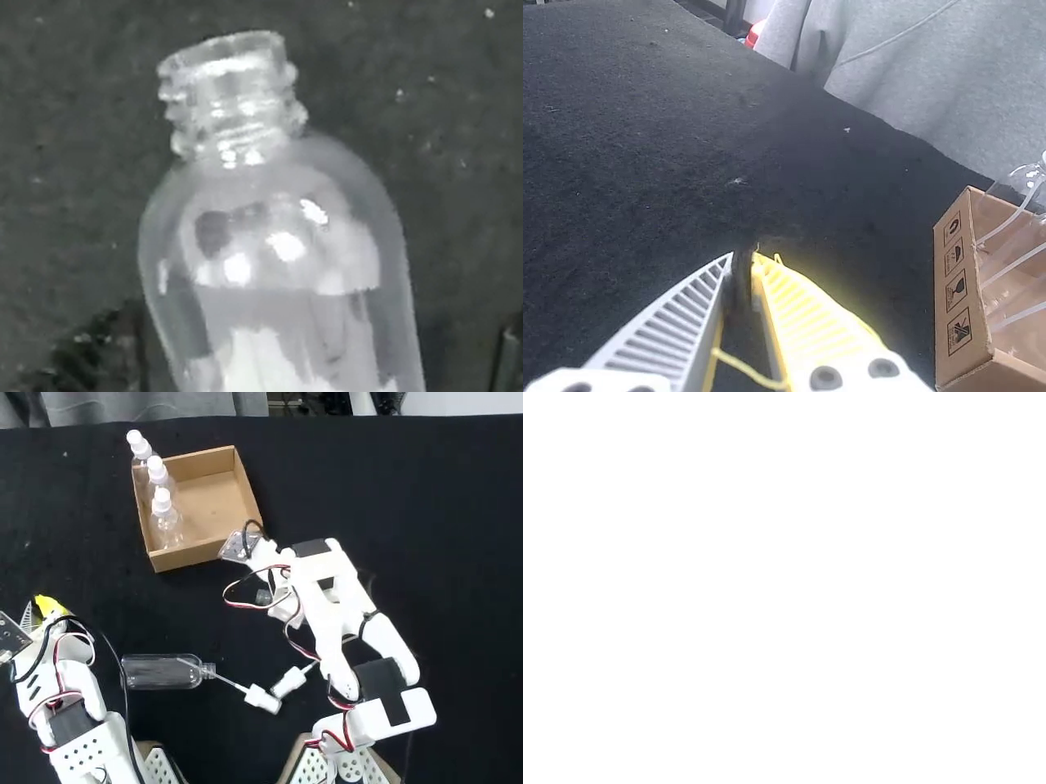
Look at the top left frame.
**Camera-to-surface at (x=132, y=16) range, in mm? Format: JSON**
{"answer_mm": 118}

**Please tell me the depth of the surface at (x=509, y=121) as seen from the camera. [mm] Format: JSON**
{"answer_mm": 128}

**How much distance separates the camera from the surface at (x=130, y=10), in mm? Format: JSON**
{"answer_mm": 117}

**Which object has the greater depth, the surface at (x=469, y=369) or the surface at (x=511, y=76)? Format: JSON**
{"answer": "surface at (x=469, y=369)"}

**depth of the surface at (x=420, y=316)
[mm] Format: JSON**
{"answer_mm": 144}

**Distance of the surface at (x=105, y=339) from camera < 200 millimeters? Format: JSON**
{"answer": true}

